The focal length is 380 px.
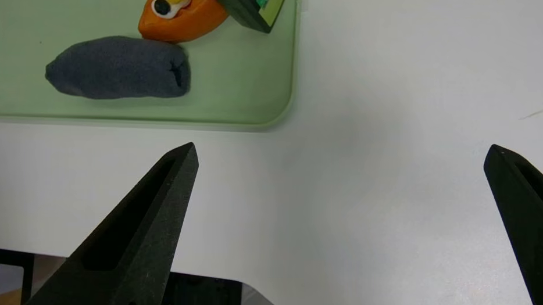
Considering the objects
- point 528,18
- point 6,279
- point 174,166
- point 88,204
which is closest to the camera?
point 174,166

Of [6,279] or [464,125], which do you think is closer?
[464,125]

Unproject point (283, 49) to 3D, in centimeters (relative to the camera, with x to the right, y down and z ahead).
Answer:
(1.2, -9.4, 35.3)

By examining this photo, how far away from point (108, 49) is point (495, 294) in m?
0.391

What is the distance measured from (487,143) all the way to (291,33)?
19.7cm

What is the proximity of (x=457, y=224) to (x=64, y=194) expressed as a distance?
39.2 cm

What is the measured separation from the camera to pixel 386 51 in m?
0.326

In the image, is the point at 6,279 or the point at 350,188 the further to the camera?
the point at 6,279

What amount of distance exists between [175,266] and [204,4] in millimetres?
246

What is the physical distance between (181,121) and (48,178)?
16.8 centimetres

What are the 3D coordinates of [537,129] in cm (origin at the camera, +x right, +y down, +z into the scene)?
(21.4, -1.9, 28.4)

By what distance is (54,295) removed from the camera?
0.070m

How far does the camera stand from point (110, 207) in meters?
0.399

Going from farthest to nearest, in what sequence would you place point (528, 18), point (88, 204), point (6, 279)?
1. point (6, 279)
2. point (88, 204)
3. point (528, 18)

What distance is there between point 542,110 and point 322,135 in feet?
0.591

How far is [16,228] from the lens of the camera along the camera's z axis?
0.433 meters

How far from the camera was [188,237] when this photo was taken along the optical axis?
370 millimetres

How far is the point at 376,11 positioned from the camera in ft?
1.087

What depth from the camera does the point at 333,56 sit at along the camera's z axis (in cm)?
34.0

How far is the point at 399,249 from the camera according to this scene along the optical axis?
30.9 cm

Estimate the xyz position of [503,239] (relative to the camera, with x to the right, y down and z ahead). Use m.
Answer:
(0.188, 0.070, 0.285)

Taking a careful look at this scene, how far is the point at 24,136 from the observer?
43.8 centimetres

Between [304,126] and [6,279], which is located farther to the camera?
[6,279]
